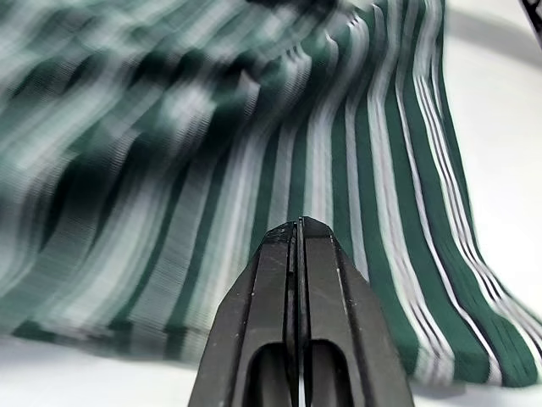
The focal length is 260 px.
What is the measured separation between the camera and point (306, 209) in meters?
0.15

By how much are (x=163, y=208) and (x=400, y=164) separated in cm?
15.7

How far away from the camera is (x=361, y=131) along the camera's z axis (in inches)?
7.44

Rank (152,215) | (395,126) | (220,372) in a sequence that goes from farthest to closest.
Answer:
(395,126)
(152,215)
(220,372)

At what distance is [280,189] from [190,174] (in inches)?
2.14

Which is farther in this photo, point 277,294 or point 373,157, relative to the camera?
point 373,157

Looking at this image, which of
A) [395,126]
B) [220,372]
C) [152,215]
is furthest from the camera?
[395,126]

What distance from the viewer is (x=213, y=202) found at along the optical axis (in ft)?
0.49

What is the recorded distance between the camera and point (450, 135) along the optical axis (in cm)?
19.4

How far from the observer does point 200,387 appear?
49mm

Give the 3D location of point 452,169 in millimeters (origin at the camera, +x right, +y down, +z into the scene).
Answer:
(121, -34, 179)

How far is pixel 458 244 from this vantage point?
0.15 m

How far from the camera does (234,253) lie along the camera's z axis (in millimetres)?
137

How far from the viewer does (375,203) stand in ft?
0.54

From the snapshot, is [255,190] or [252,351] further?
[255,190]

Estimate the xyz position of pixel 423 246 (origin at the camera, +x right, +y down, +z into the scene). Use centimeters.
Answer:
(8.5, 1.7, 15.1)

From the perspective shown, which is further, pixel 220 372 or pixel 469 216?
pixel 469 216

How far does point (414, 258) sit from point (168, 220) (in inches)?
5.53

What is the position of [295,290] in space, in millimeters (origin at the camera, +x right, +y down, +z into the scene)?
(4, 18, 63)

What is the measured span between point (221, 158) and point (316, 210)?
0.07 metres

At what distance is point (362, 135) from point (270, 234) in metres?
0.14

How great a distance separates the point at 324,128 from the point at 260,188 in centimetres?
6.9

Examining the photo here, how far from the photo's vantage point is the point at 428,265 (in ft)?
0.47
